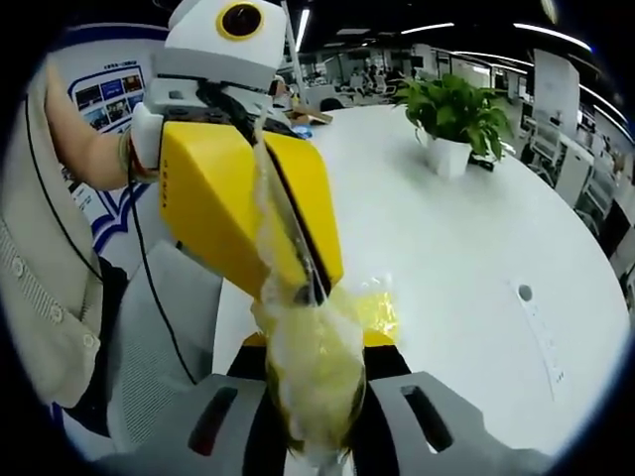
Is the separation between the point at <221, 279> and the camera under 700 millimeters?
yes

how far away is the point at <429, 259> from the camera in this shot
About 365 millimeters.

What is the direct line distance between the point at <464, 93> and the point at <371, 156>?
I'd say 424 millimeters.

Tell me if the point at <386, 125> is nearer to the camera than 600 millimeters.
no

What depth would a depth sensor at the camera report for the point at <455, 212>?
Roughly 439 millimeters.

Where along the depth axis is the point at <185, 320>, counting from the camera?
Its depth is about 302 millimeters.

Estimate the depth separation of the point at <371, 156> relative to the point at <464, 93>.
I'd say 384 millimeters.

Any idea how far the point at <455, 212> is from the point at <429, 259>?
The distance is about 179 millimeters.

